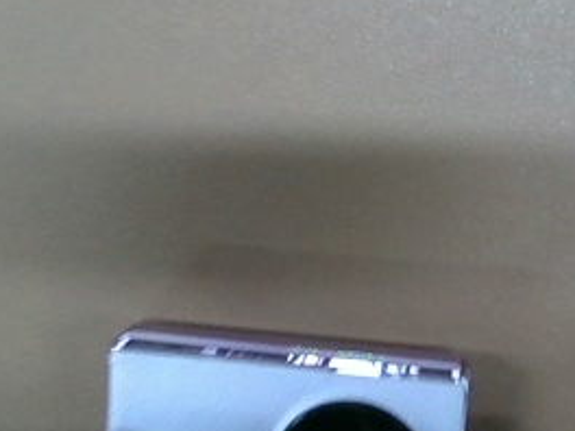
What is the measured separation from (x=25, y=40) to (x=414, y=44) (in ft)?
0.270

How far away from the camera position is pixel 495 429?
0.182 m

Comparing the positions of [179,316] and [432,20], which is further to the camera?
[179,316]

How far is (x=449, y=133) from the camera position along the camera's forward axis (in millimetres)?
172

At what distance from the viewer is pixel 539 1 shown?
16.4cm

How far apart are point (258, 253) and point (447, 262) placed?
4.0 cm

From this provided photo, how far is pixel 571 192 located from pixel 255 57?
7.1cm

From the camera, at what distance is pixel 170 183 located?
184 millimetres

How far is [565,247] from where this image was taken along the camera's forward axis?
6.77 inches

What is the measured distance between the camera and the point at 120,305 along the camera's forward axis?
190mm

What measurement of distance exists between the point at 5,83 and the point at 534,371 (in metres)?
0.128

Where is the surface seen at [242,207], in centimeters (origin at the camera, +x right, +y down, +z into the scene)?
(-0.9, -0.2, 18.2)

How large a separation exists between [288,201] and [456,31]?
5.0 cm

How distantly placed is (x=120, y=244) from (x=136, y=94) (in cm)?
3.3

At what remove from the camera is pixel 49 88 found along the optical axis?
0.184 metres

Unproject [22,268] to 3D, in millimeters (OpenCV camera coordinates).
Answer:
(-57, 11, 192)

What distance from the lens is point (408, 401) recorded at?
16.9cm

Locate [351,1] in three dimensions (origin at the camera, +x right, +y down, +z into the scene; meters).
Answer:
(0.013, -0.044, 0.171)

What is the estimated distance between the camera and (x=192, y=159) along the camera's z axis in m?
0.182
